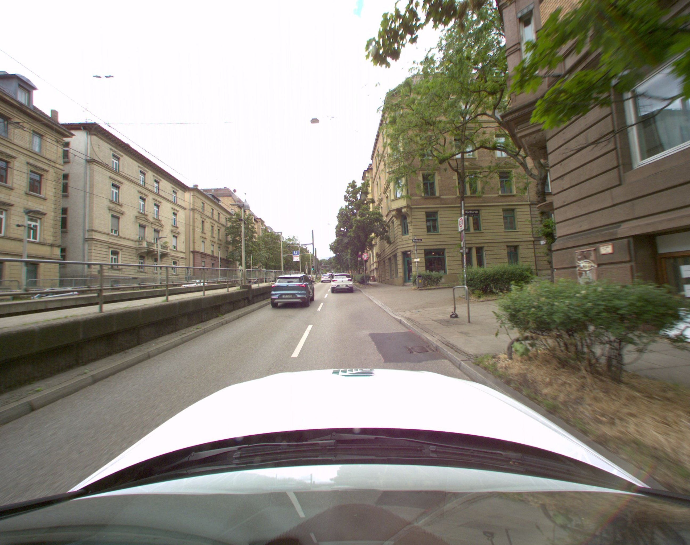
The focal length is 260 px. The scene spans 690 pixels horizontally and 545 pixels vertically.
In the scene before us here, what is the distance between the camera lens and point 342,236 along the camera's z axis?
26.8 metres

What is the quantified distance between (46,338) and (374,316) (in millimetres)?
7626

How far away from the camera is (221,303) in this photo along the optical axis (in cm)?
891

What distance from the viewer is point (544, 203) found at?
7.23 meters

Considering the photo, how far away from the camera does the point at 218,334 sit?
6.77m

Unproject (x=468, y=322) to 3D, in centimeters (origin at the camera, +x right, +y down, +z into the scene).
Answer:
(301, 129, 653)

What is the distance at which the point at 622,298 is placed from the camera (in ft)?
7.97

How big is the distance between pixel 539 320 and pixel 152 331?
709 centimetres

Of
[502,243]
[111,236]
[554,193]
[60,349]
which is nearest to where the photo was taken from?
[60,349]

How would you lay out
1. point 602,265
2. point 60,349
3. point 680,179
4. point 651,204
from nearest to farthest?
point 60,349, point 680,179, point 651,204, point 602,265

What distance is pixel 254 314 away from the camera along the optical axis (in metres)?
10.2

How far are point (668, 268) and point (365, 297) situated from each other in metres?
12.7

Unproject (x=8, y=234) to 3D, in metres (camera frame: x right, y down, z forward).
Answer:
(-23.96, -2.53, 18.13)

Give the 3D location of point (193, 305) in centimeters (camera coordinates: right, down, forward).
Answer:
(-439, 95, 724)

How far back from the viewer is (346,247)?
2802cm

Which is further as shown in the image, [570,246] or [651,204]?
[570,246]

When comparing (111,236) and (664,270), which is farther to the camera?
(111,236)

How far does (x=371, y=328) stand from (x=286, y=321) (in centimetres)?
300

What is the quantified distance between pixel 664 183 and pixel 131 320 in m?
10.0

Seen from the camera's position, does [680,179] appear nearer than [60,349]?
No

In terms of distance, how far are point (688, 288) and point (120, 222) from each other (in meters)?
38.4

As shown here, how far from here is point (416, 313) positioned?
8785 millimetres

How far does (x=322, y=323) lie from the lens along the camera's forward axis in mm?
8031
